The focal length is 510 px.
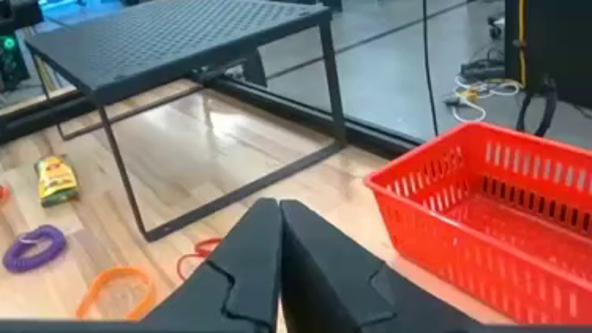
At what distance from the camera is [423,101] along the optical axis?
267.4cm

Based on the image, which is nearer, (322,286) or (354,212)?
(322,286)

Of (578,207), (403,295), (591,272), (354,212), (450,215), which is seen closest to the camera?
(403,295)

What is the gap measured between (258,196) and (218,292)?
1.272 feet

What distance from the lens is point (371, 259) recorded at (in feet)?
0.258

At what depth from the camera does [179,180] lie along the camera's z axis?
1.632 feet

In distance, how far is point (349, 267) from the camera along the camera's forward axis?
2.98 inches

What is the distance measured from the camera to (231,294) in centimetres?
6.5

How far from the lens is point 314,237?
0.282ft

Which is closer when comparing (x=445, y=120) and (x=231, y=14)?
(x=231, y=14)

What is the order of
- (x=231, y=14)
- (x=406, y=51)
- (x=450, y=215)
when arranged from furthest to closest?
(x=406, y=51) → (x=231, y=14) → (x=450, y=215)

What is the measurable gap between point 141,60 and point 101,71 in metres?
0.032

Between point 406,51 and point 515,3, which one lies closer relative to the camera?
point 515,3

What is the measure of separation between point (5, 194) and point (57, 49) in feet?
0.563

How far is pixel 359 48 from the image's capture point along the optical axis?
3657mm

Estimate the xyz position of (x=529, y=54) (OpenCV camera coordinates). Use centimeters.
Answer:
(102.4, -50.0, 235.4)

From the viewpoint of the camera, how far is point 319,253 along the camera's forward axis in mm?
80

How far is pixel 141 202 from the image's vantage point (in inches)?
18.38

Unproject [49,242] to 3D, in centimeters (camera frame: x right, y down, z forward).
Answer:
(-21.4, 6.6, 42.8)

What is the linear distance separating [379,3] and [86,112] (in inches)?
169.25

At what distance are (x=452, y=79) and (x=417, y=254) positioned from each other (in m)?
2.681

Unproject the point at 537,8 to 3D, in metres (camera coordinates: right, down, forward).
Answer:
(1.014, -0.671, 2.242)

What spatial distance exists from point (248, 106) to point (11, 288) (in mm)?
352
